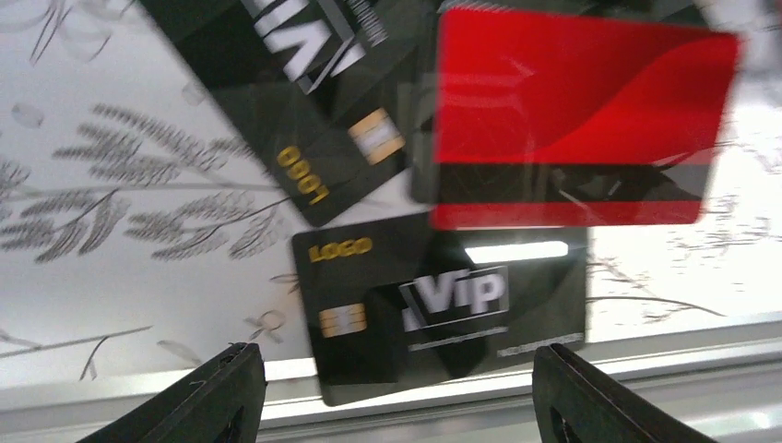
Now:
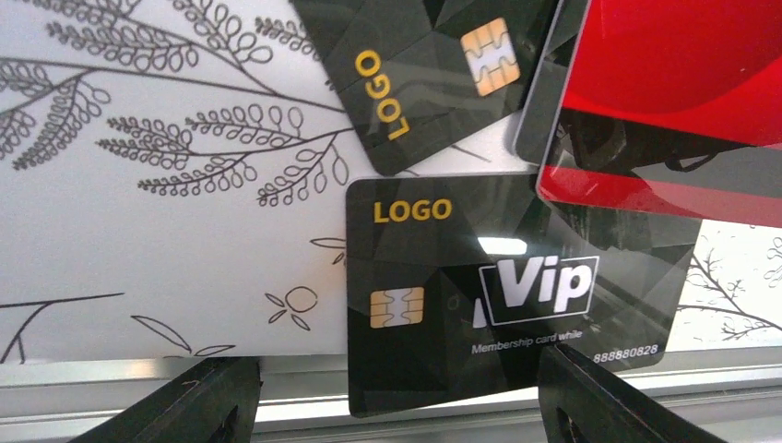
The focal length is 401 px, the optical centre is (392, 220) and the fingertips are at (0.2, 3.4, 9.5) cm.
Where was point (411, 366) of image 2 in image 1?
[364, 364]
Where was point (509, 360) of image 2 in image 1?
[447, 355]
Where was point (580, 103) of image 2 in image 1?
[451, 157]
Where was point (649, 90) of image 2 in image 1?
[506, 139]
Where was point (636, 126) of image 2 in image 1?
[503, 166]
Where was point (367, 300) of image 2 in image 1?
[318, 317]
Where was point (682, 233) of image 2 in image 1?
[574, 239]
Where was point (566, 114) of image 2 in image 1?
[443, 166]
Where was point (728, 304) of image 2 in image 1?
[641, 292]
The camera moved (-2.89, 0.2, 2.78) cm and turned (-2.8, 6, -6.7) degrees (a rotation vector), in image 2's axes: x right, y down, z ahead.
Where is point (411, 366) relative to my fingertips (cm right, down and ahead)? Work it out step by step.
Match in image 1: (364, 364)
Lens distortion: small
Without the rotation = (364, 364) rotated by (2.8, -6, 6.7) degrees = (307, 338)
Parallax in x = 307 - 411 = -104 px
Pixels from centre = 307 - 392 = -85 px
Depth = (focal length × move right - pixels from centre × move ahead) / parallax = (401 × (-2.89) - (-85) × 2.78) / (-104) = (-1158.89 - (-236.3)) / (-104) = -922.59 / (-104) = 8.9 cm
Right of the camera = (x - centre x) × depth / focal length = (411 - 392) × 8.9 / 401 = 0.4 cm
Down from the camera = (y - centre y) × depth / focal length = (366 - 220) × 8.9 / 401 = 3.2 cm
Offset = (right, down, depth) - fingertips = (0.4, 3.2, 8.9) - (0.2, 3.4, 9.5) = (0.2, -0.2, -0.6) cm
Between the fingers? yes
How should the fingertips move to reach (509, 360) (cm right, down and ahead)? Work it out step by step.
Match in image 1: (447, 355)
Lens distortion: small
Without the rotation = (447, 355) rotated by (2.8, -6, 6.7) degrees = (390, 336)
Parallax in x = 390 - 509 = -119 px
Pixels from centre = 390 - 392 = -2 px
Depth = (focal length × move right - pixels from centre × move ahead) / parallax = (401 × (-2.89) - (-2) × 2.78) / (-119) = (-1158.89 - (-5.56)) / (-119) = -1153.33 / (-119) = 9.7 cm
Right of the camera = (x - centre x) × depth / focal length = (509 - 392) × 9.7 / 401 = 2.8 cm
Down from the camera = (y - centre y) × depth / focal length = (360 - 220) × 9.7 / 401 = 3.4 cm
Offset = (right, down, depth) - fingertips = (2.8, 3.4, 9.7) - (0.2, 3.4, 9.5) = (2.6, 0.0, 0.2) cm
Between the fingers? maybe
